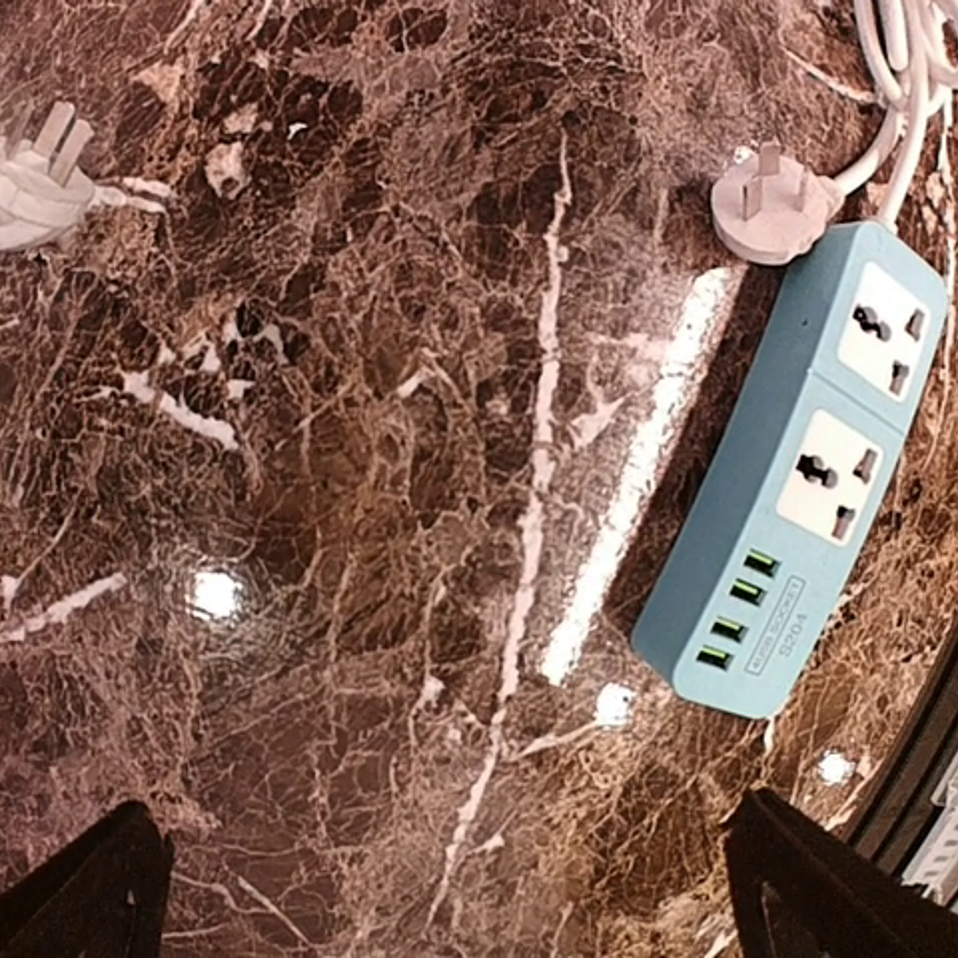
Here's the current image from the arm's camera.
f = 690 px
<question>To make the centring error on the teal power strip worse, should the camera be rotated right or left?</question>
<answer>left</answer>
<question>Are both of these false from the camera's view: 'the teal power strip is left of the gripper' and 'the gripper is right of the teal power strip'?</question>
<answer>yes</answer>
